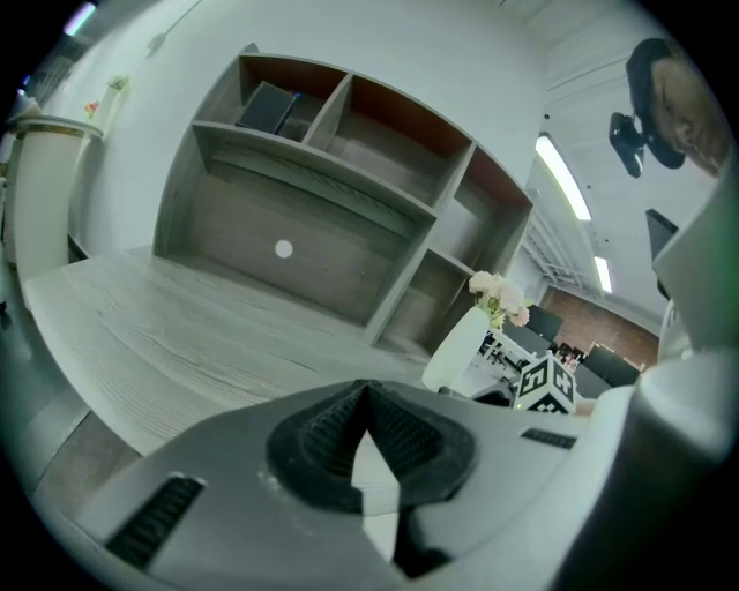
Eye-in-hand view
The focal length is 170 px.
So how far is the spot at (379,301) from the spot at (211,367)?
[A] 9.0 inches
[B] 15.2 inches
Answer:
[B]
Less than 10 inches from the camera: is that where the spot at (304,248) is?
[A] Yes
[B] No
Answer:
[B]
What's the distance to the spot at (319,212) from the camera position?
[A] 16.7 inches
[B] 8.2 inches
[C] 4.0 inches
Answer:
[A]
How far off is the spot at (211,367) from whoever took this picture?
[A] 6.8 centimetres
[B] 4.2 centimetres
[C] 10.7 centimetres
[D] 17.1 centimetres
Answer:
[D]
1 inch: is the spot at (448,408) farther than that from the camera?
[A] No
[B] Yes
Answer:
[B]
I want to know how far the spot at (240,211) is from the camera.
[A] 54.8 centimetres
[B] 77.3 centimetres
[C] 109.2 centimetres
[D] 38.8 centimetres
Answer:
[D]
